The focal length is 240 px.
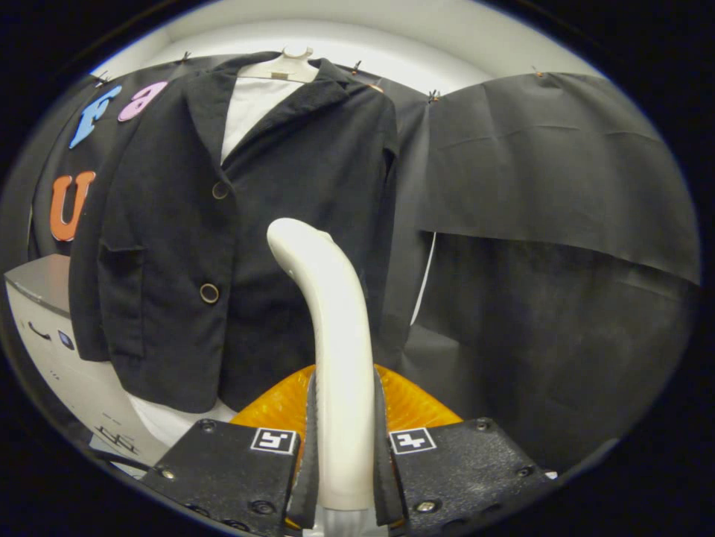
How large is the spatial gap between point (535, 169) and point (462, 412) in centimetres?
89.0

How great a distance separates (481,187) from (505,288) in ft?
1.094

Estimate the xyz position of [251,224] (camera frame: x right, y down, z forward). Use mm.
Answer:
(-118, -58, 247)

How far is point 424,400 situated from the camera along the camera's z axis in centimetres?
9.1

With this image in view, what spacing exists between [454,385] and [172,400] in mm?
818

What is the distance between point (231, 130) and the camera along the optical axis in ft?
0.732

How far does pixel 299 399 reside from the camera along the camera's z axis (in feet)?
0.306

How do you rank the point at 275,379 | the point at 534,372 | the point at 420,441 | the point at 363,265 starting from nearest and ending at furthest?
the point at 420,441 → the point at 275,379 → the point at 363,265 → the point at 534,372

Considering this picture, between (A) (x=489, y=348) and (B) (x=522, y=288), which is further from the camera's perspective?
(A) (x=489, y=348)

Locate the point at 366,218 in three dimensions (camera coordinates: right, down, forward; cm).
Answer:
(1.2, -7.6, 31.2)

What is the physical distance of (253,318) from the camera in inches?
9.83

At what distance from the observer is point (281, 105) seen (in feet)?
0.763

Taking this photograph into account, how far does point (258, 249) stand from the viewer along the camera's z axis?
0.251 meters

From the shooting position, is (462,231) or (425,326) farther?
(425,326)

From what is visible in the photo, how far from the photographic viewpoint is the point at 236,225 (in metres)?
0.236

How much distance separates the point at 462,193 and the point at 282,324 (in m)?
0.664

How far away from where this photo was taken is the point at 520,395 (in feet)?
1.473

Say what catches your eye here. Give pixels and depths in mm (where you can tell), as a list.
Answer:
- white shirt (249,105): 227 mm
- black jacket (253,224): 248 mm
- grey-topped white machine (53,329)
- white cord (425,279)
- white hanger (286,66)
